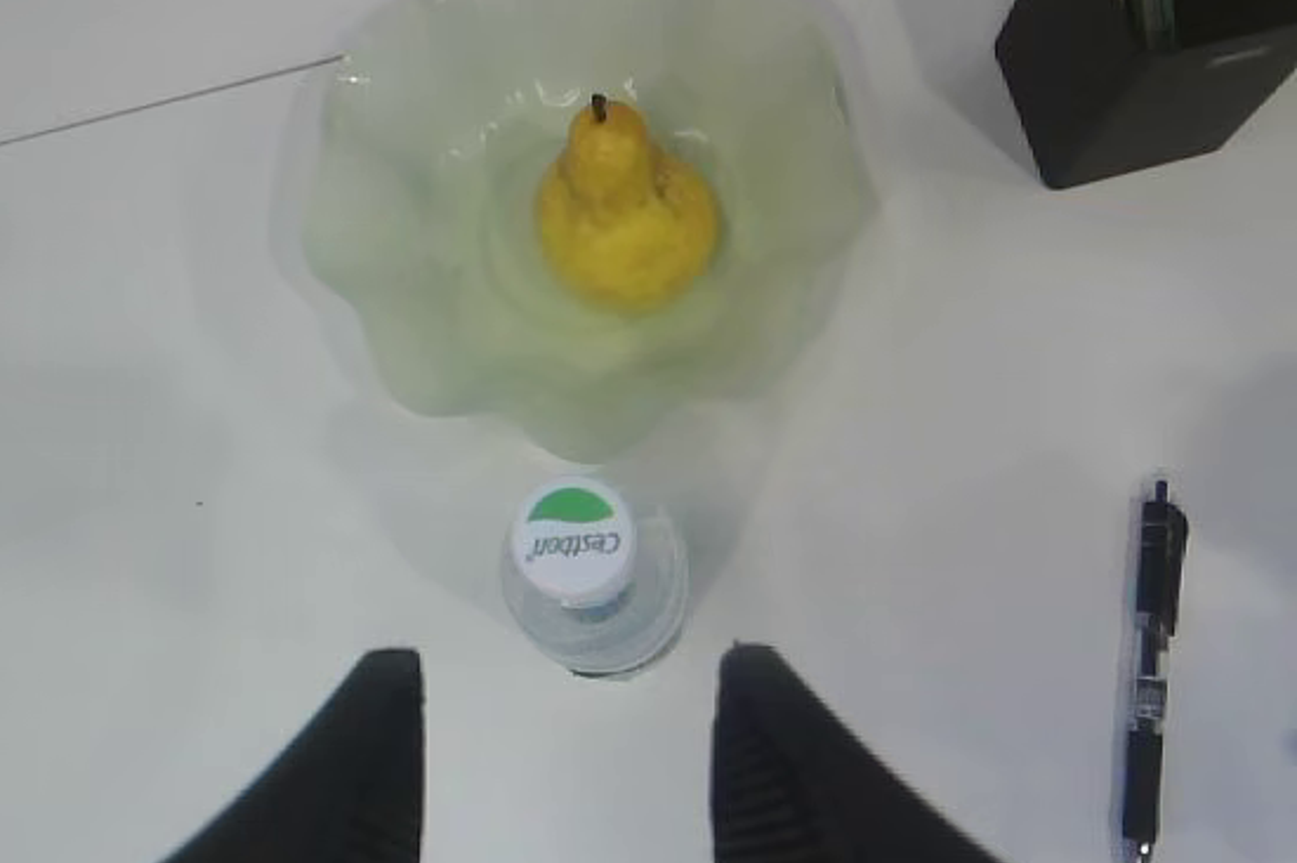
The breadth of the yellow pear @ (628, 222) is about 7.2 cm.
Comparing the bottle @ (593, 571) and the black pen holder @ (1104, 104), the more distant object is the black pen holder.
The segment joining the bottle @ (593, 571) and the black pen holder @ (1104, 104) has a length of 27.8 cm.
